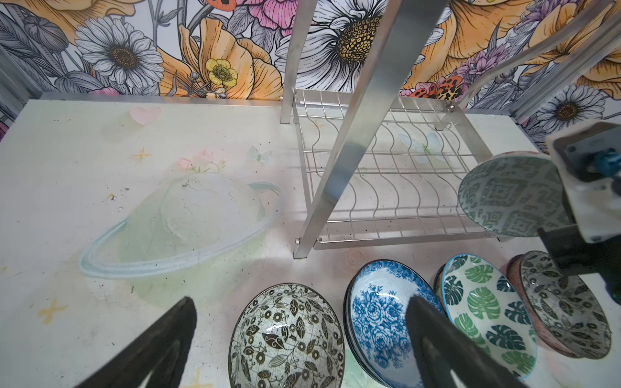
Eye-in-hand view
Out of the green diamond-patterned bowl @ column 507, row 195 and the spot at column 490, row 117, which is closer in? The green diamond-patterned bowl @ column 507, row 195.
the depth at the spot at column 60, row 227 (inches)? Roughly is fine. Around 12 inches.
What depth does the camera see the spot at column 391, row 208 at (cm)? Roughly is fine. Around 40 centimetres.
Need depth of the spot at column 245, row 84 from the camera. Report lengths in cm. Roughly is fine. Around 48 centimetres.
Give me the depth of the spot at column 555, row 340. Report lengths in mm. Around 256 millimetres.
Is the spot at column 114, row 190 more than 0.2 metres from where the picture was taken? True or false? True.
